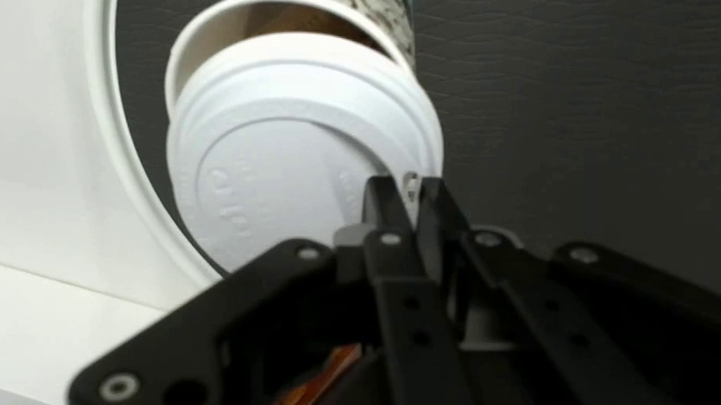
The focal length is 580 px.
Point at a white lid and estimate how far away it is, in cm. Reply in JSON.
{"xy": [303, 117], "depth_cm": 16.4}
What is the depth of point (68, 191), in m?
0.428
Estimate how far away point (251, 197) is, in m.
0.177
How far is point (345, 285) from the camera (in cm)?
12.1
